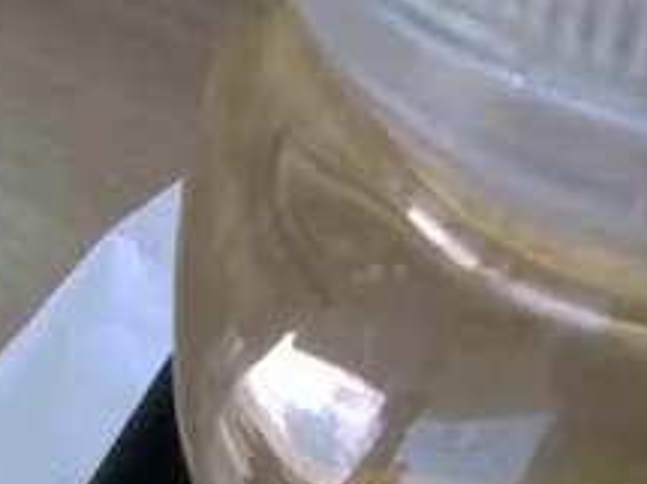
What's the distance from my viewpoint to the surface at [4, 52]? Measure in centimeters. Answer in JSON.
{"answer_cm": 39.6}
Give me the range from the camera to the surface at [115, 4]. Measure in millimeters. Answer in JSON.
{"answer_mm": 400}
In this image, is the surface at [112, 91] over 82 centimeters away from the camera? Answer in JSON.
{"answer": false}
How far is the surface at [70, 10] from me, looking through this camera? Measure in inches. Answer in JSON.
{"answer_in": 15.9}
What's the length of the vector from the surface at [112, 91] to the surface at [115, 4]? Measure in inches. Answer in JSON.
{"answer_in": 1.8}
